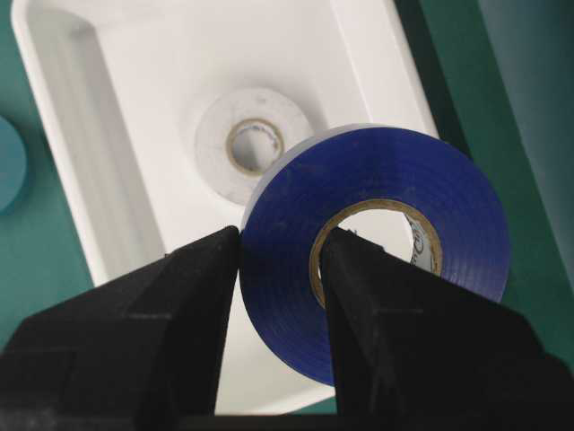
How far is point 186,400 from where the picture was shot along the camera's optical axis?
106mm

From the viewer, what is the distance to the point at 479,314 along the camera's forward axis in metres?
0.089

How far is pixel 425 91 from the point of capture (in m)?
0.403

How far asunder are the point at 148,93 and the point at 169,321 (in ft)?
1.031

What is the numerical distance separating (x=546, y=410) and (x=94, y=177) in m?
0.319

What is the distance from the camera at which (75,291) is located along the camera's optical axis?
36.9cm

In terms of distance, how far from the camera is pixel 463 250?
0.150 meters

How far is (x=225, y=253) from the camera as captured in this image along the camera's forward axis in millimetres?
140

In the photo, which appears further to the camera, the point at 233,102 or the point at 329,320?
the point at 233,102

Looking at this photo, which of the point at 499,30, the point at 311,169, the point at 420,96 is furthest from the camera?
the point at 499,30

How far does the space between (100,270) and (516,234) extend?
0.278 metres

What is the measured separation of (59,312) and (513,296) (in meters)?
0.368

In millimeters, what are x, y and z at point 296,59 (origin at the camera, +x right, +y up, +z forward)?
(8, 111, 394)

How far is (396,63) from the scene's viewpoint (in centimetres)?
36.8

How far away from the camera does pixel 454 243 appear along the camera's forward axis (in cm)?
15.0

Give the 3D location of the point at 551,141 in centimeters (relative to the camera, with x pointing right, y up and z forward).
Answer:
(18.9, 5.8, 41.2)

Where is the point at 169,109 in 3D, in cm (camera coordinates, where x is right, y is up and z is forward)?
(-7.5, 7.5, 38.2)

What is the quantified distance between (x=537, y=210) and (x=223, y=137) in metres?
0.225

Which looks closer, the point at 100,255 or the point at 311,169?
the point at 311,169

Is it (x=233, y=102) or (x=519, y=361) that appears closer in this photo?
(x=519, y=361)

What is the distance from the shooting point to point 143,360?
82 millimetres

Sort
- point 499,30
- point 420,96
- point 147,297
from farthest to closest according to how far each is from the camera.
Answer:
point 499,30
point 420,96
point 147,297

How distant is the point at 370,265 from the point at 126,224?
279 millimetres
